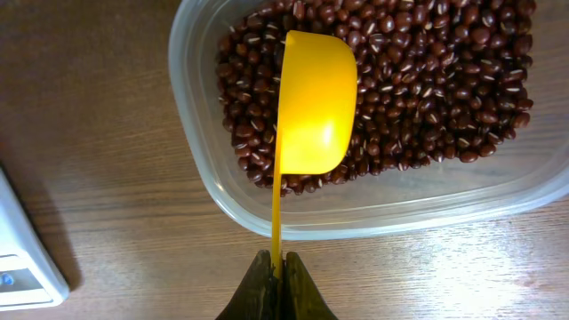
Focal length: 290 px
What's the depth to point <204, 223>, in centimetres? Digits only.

22.3

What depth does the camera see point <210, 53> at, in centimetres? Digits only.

12.6

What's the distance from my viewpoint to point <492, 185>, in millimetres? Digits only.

184

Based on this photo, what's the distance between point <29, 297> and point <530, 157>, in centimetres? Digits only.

40.3

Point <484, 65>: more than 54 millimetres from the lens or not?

Yes.

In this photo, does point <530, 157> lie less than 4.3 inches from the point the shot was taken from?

No.

